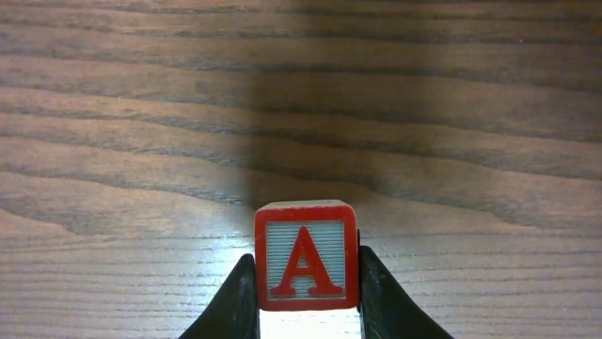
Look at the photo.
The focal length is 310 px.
How far is point (154, 121) from me, looking through this camera? Give it in cm. Digits only. -> 11.8
Is point (460, 324) less than 20 centimeters away from where the picture was taken? -> Yes
What's the depth of point (450, 90) in this frame? Give it in cm. Digits only. -> 11.2
i need the depth for point (164, 251)
Give it in cm. Digits only. -> 12.4
